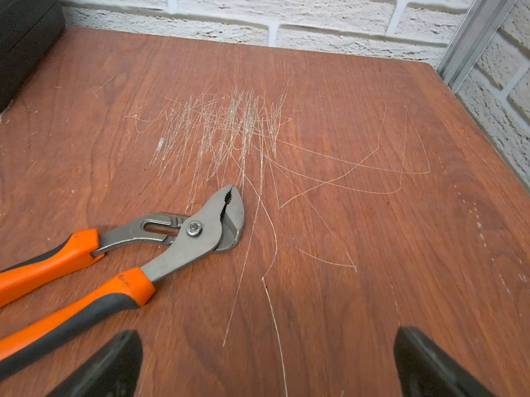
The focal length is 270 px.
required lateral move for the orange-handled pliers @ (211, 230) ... Left.
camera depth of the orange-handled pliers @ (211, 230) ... 17 cm.
